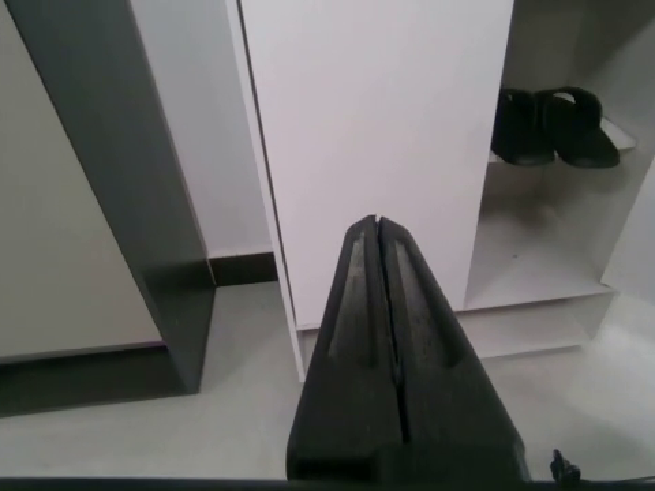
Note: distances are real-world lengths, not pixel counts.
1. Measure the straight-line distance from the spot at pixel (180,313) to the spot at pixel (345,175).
37.8 cm
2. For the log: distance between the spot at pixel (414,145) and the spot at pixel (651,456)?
60.6 cm
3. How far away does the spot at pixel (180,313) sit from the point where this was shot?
72.3 cm
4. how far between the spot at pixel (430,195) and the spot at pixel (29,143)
45.4 cm
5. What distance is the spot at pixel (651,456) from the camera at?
64.5 cm
